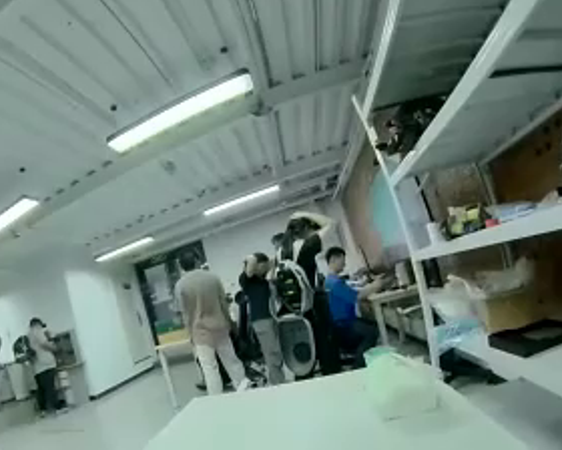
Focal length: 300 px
Q: Compared with pixel (61, 376), is pixel (412, 77) closer to the camera?
a. Yes b. No
A: a
Q: Please tell me the depth of pixel (3, 201) as seen from the camera.
a. 502 cm b. 252 cm c. 126 cm
A: b
Q: Estimate how far pixel (3, 201) lies from pixel (211, 147) in the physical scene.
a. 246 cm b. 445 cm
A: a
Q: What's the z-distance of pixel (93, 185) from the camera?
a. 93 cm b. 292 cm c. 165 cm d. 53 cm
A: b
